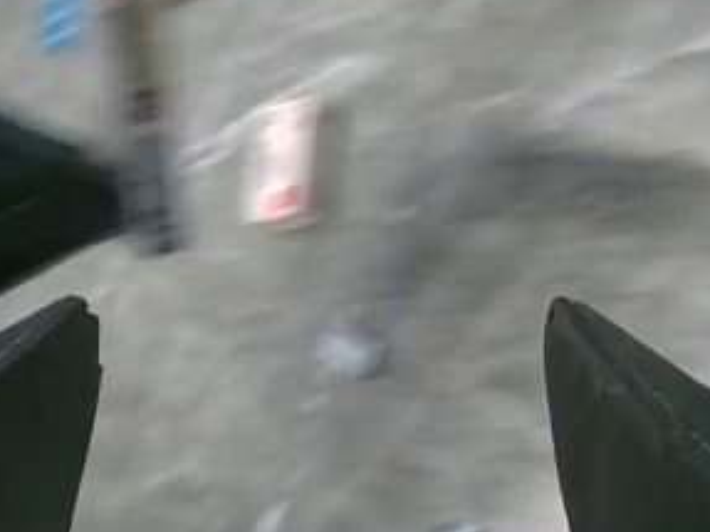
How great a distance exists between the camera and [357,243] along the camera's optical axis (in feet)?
1.313

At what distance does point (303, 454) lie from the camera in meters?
0.402

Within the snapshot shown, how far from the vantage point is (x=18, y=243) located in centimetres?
31.7

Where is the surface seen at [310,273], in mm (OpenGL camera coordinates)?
(-19, -3, -417)

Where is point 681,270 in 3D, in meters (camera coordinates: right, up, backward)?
(0.101, -0.001, -0.301)

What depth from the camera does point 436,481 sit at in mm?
353

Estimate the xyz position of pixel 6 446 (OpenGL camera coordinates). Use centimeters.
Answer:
(-4.0, -2.1, -11.3)

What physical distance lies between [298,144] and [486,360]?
0.128 meters

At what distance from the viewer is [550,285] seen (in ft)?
1.094

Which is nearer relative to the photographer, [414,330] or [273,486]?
[414,330]

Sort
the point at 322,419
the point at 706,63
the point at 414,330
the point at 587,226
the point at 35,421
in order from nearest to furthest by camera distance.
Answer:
the point at 35,421
the point at 706,63
the point at 587,226
the point at 414,330
the point at 322,419

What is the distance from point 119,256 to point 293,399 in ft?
0.529

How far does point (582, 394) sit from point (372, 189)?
10.87 inches

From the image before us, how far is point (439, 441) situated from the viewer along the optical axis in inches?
14.00

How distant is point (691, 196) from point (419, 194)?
112 mm

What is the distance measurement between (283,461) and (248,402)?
0.035 metres

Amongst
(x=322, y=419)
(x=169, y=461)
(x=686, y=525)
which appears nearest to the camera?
(x=686, y=525)

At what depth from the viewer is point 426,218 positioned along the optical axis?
14.83 inches

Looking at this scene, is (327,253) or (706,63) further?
(327,253)

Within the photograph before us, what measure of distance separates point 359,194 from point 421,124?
0.132ft

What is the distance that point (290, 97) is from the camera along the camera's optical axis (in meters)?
0.445

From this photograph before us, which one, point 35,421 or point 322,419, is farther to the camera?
point 322,419

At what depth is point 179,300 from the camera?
47.9 centimetres
